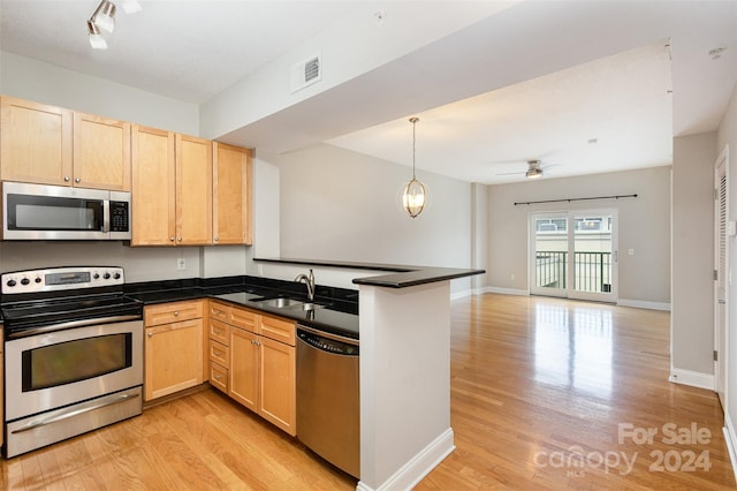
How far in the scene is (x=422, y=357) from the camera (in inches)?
82.7

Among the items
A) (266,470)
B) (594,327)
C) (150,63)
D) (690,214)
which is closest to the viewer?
(266,470)

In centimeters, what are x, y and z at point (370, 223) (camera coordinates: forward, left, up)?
(571, -3, 37)

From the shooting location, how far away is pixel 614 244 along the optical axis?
716 centimetres

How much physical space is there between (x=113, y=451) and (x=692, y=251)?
5075 millimetres

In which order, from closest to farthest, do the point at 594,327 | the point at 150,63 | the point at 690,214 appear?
the point at 150,63 < the point at 690,214 < the point at 594,327

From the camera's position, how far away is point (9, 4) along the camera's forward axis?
2.07m

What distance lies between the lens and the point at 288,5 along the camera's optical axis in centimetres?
206

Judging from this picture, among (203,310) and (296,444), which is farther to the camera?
(203,310)

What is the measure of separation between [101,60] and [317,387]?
301 cm

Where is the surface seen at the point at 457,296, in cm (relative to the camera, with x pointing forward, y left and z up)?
(786, -204, -117)

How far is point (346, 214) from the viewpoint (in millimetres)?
5285

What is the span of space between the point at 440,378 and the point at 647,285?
268 inches

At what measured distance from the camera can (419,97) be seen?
93.2 inches

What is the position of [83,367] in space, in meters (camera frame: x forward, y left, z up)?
(2.46, 2.04, -0.87)

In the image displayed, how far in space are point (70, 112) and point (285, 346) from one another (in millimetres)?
2431

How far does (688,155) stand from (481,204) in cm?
537

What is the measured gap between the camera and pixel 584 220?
7559 mm

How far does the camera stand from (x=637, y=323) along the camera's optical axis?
565cm

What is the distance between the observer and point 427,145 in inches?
203

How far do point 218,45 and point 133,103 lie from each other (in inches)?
52.0

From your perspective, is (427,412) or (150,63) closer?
(427,412)
